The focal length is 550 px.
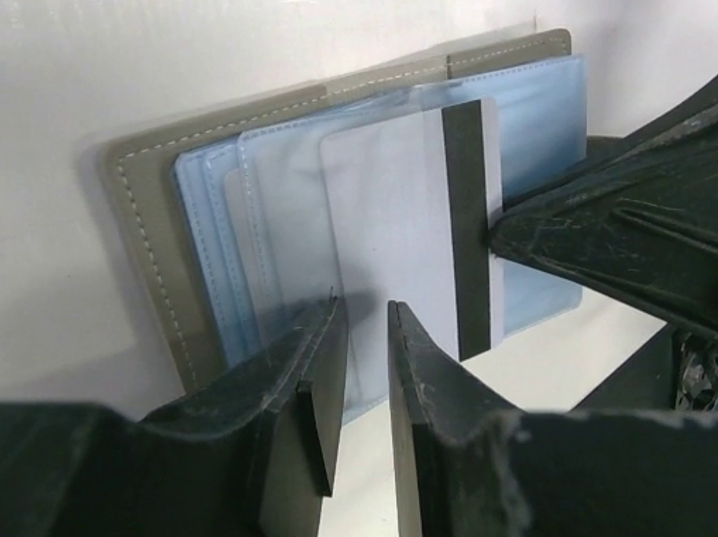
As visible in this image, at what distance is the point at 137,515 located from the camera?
0.137 ft

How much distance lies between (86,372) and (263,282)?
0.144 feet

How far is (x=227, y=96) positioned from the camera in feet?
0.423

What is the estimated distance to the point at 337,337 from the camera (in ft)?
0.450

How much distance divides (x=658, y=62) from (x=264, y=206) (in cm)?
22.5

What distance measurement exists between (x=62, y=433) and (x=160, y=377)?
10.8cm

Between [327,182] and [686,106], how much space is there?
0.359 feet

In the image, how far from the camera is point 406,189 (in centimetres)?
15.1

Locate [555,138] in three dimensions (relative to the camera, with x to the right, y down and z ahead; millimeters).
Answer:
(65, -43, 179)

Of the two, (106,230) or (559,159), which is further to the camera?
(559,159)

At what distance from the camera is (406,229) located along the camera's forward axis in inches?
6.11

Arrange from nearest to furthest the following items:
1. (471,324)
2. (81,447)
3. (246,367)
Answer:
(81,447), (246,367), (471,324)

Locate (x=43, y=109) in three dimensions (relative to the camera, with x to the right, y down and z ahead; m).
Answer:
(-0.061, -0.031, 0.107)

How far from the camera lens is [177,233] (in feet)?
0.416

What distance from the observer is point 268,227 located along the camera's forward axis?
13.4 centimetres

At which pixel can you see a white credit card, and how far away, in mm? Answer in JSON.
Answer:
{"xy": [394, 227], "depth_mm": 153}

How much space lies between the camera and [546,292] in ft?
0.653
